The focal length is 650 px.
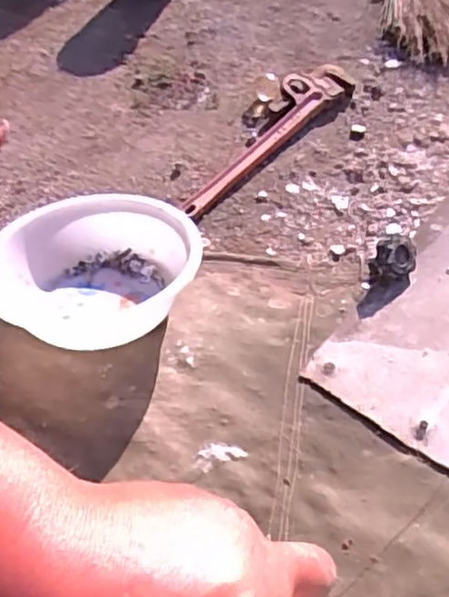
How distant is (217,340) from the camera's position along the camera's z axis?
78.7 cm

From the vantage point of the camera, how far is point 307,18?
1179 millimetres

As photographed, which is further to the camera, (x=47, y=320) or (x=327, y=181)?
(x=327, y=181)

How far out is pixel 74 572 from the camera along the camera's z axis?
0.705 ft

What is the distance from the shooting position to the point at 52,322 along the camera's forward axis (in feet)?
2.67

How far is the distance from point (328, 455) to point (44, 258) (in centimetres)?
45.8

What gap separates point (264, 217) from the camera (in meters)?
0.93

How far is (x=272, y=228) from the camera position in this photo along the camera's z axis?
0.91 m

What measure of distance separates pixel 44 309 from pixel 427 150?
1.911 feet

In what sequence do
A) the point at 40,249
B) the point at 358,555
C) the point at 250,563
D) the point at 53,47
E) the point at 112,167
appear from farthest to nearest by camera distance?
the point at 53,47 > the point at 112,167 > the point at 40,249 > the point at 358,555 > the point at 250,563

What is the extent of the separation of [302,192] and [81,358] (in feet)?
1.29

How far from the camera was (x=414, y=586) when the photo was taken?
0.58 meters

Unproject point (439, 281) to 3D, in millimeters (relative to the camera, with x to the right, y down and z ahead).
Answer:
(273, -22, 809)

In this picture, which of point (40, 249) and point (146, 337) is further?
point (40, 249)

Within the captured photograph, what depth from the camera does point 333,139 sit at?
3.311 feet

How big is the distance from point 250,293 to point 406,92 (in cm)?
45.0

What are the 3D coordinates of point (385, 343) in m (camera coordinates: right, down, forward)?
(0.189, 0.053, 0.752)

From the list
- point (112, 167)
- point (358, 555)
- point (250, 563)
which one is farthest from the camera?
point (112, 167)

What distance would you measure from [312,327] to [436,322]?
149 millimetres

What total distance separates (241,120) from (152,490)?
0.88 meters

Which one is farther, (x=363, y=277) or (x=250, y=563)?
(x=363, y=277)

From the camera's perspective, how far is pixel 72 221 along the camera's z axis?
87.7 centimetres

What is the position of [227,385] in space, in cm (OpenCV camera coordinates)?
(0.3, 10.0, 74.5)
